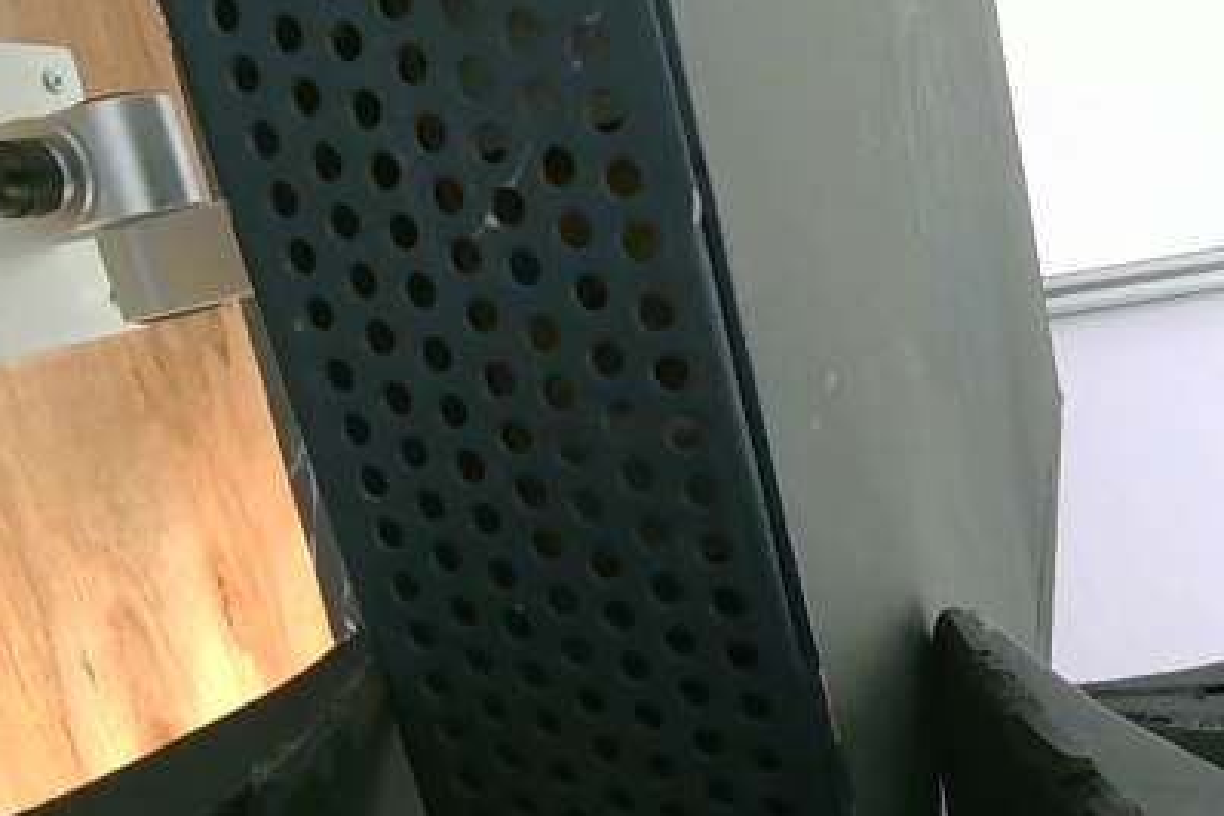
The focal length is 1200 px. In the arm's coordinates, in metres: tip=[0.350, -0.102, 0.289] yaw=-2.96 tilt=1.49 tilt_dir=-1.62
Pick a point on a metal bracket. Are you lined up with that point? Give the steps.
Metal bracket: pixel (35, 188)
Where the gripper would land if lowered vertically: (697, 644)
Offset right in the picture ≈ 0.057 m, ignoring height (the point only appears left of the landing spot because of the viewpoint)
Offset up in the picture ≈ 0.183 m
Picture right, in the arm's axes = (cos(yaw), sin(yaw)) = (cos(-2.96), sin(-2.96)) = (-0.984, -0.181)
Picture up, in the arm's axes = (-sin(yaw), cos(yaw)) = (0.181, -0.984)
Move = offset right · picture right + offset up · picture up = 0.057 · (-0.984, -0.181) + 0.183 · (0.181, -0.984) = (-0.023, -0.190) m
New position = tip + move = (0.350, -0.102) + (-0.023, -0.190) = (0.327, -0.292) m
Distance to move = √((-0.023)² + (-0.190)²) = 0.191 m
Lined up (within 0.02 m)? 0.191 ≥ 0.02, so no
